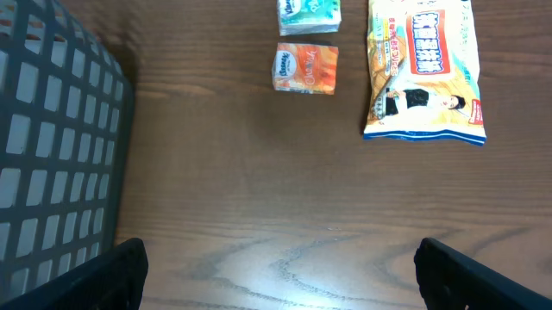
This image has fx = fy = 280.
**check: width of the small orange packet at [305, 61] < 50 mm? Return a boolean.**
False

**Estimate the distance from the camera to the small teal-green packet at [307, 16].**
Approximately 333 mm.

